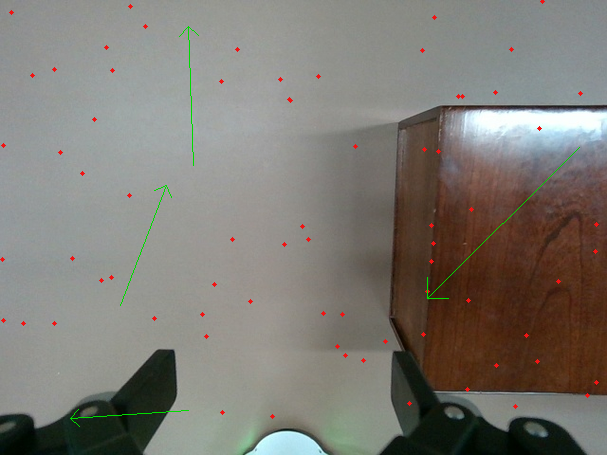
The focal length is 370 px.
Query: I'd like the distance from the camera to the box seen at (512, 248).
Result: 41.6cm.
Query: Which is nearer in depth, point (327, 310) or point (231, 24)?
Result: Point (231, 24).
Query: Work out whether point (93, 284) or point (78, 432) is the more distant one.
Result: Point (93, 284).
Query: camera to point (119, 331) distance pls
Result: 68.4cm.
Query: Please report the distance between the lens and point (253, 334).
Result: 67.8cm.
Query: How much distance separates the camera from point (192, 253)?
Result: 65.0cm.
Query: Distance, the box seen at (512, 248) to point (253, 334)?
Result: 45.9cm.
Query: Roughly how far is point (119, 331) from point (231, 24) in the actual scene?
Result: 57.2cm.
